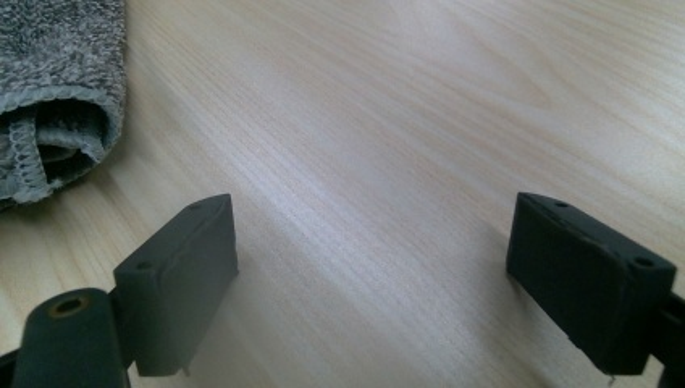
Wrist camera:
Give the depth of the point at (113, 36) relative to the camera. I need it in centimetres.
13.6

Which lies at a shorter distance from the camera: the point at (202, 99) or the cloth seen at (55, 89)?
cloth seen at (55, 89)

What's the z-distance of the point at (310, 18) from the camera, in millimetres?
156

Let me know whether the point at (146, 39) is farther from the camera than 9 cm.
Yes

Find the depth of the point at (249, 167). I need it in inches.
4.7

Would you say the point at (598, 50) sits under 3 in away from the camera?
No

